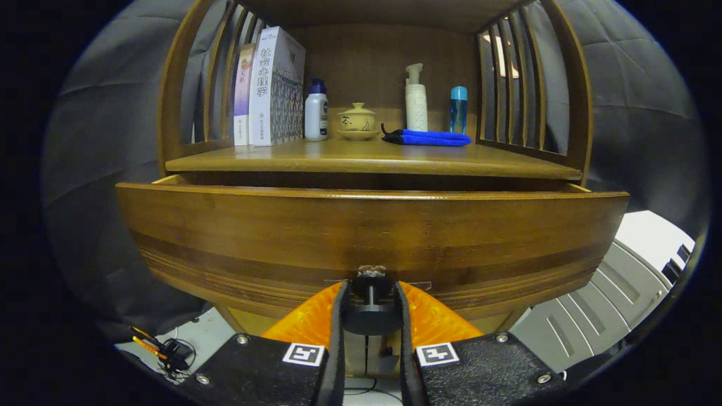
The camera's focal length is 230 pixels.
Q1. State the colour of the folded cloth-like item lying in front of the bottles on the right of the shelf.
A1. Bright blue

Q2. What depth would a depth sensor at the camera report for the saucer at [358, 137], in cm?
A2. 40.9 centimeters.

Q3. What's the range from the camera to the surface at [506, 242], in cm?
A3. 13.7 centimeters.

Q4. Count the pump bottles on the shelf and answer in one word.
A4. One

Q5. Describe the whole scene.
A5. A gripper with orange fingers is at the front of a wooden cabinet, by the knob of a drawer that is slightly open. On the shelf above are books, some bottles, a lidded cup on a saucer and a blue item. Dark grey sheeting hangs behind the cabinet.

